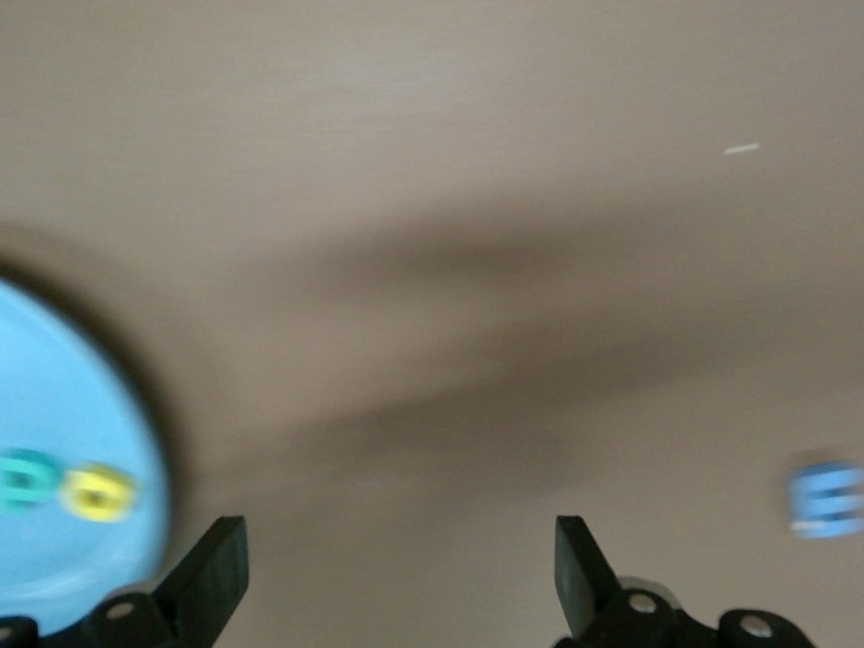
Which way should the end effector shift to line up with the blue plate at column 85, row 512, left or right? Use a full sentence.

Relative to the end effector, the blue plate at column 85, row 512 falls on the left.

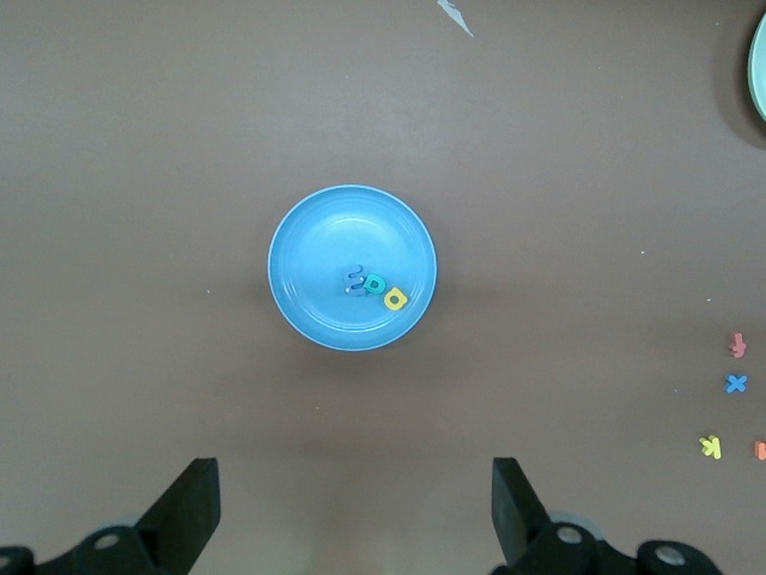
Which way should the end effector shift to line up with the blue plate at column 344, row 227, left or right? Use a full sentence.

Relative to the end effector, the blue plate at column 344, row 227 falls on the left.

